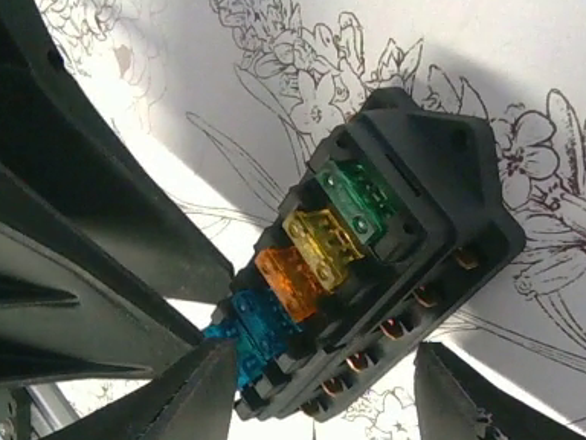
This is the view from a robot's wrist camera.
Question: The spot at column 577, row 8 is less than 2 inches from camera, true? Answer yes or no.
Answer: No.

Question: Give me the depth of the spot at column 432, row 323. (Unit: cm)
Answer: ~14.1 centimeters.

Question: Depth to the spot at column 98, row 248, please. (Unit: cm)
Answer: ~14.6 centimeters.

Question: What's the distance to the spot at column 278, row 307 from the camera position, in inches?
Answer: ~6.1 inches.

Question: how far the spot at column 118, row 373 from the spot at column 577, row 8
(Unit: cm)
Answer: ~13.4 centimeters.

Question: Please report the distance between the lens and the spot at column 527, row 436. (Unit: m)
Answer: ~0.082 meters.

